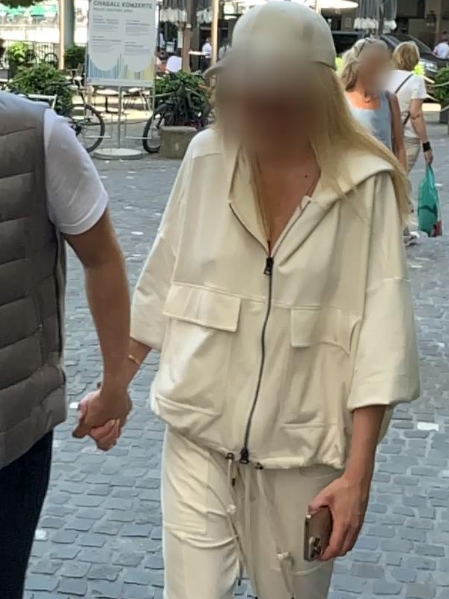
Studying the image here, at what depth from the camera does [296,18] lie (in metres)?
2.00

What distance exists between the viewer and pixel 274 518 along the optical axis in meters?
2.23

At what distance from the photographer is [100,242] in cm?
213

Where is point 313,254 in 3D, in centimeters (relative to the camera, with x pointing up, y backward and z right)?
(8, -212, 16)

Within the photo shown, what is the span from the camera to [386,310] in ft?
6.93

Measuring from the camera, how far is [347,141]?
2142 mm

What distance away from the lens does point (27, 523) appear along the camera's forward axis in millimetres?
2160

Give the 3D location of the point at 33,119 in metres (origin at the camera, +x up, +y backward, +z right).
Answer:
(0.30, -1.99, -0.32)

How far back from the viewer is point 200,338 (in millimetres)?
2213

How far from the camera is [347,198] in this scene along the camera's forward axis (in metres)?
2.12

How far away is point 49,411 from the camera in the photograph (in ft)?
6.94
